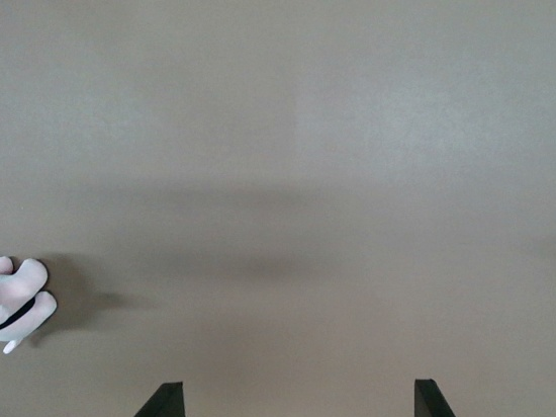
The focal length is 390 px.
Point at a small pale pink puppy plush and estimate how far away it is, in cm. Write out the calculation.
Position in the image: (21, 285)
Edges: (28, 259), (28, 335)
Apparent size = 335 - 259 = 76 px
Physical size ≈ 11.2 cm
Distance = focal length × physical size / apparent size = 390 × 11.2 / 76 = 57.5 cm
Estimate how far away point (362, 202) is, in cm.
54.0
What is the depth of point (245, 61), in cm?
50.6
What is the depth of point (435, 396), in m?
0.132
